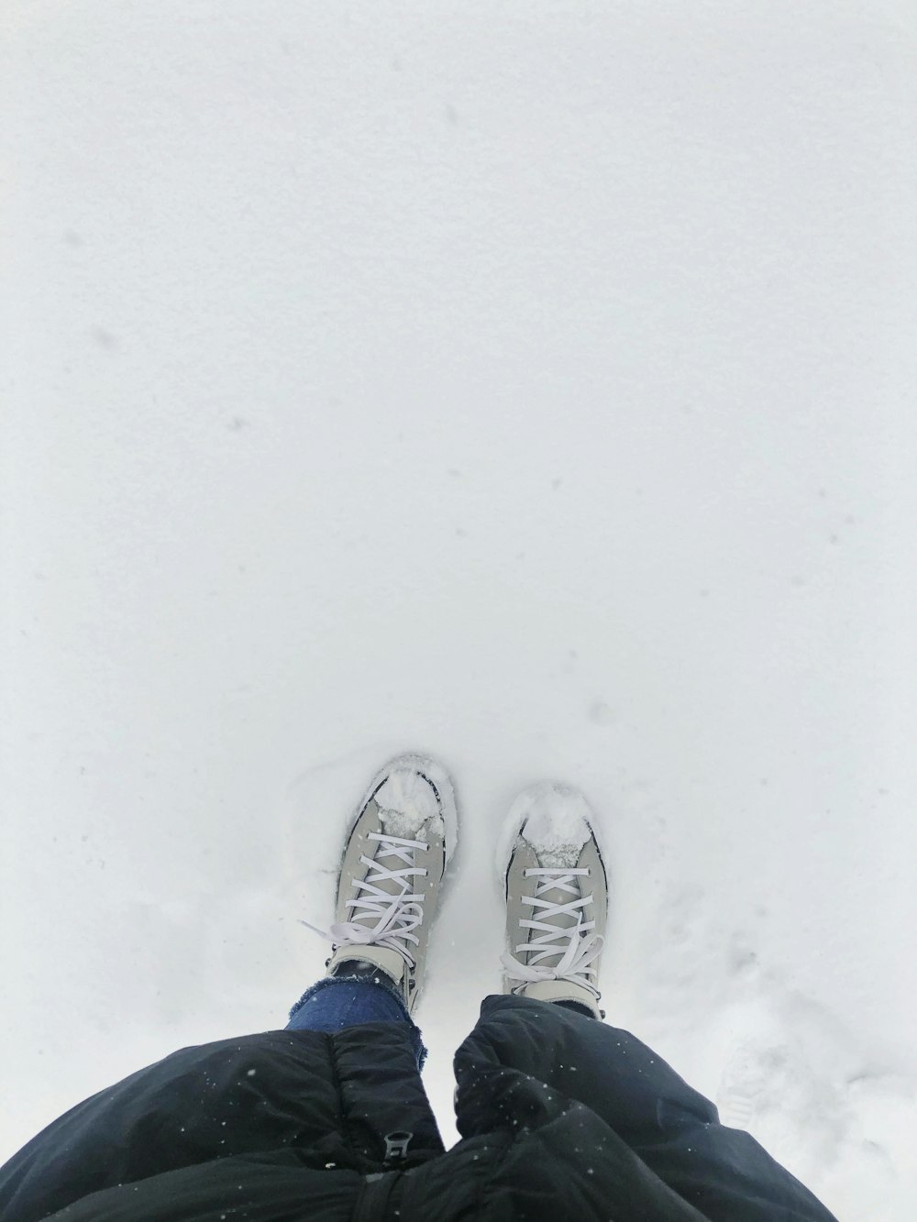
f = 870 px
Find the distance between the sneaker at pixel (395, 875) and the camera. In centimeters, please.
It's roughly 89.6 cm from the lens.
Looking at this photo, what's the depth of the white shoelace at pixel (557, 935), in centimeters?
The depth is 88.2 cm.
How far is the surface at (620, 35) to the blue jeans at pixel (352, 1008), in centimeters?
I get 96.0 cm.
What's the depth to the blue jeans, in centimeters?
78.4 cm or so.
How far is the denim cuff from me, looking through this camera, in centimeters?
Its depth is about 77.7 cm.
